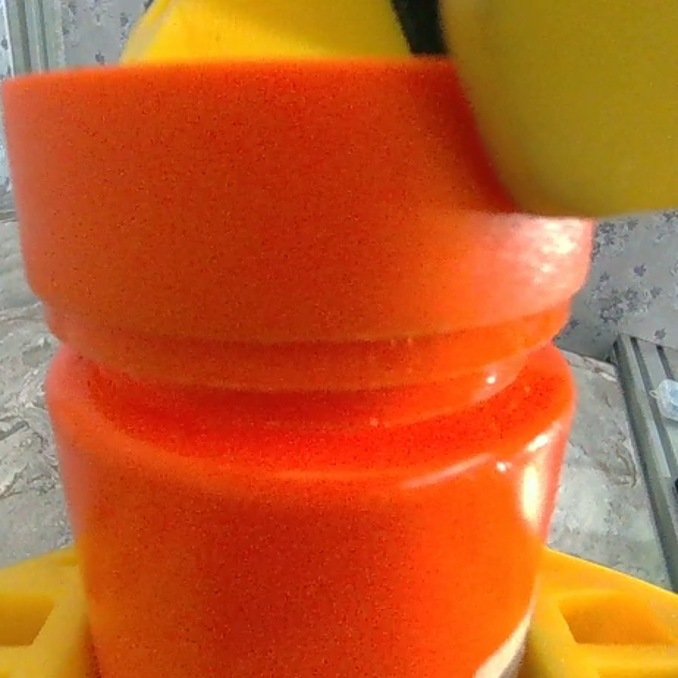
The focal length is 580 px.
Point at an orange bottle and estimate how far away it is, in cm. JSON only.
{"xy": [310, 388], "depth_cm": 4.4}
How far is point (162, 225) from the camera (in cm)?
4.0
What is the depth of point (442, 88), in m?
0.037
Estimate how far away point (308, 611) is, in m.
0.047
